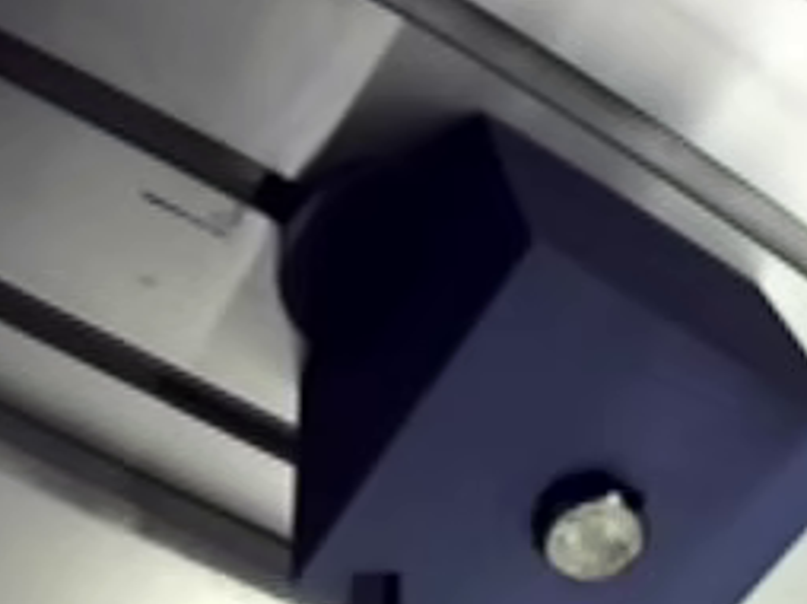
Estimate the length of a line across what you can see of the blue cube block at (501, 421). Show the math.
Actual span: about 10.9 cm
Endpoints: (283, 276), (748, 586)
Span in the image = sqrt((748 - 283)^2 + (586 - 276)^2) = 559 px
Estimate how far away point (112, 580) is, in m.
0.28
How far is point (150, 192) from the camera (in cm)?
24.1
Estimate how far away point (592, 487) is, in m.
0.20
